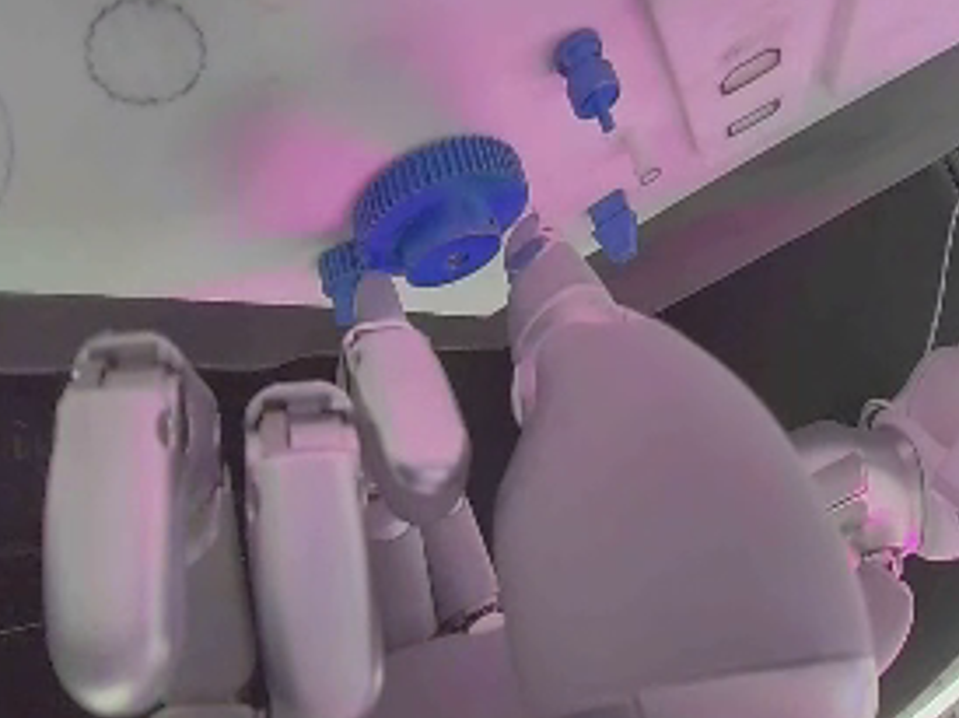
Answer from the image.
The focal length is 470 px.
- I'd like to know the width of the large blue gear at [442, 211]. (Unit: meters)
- 0.056 m
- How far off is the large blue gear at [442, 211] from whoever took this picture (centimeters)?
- 14.5 cm
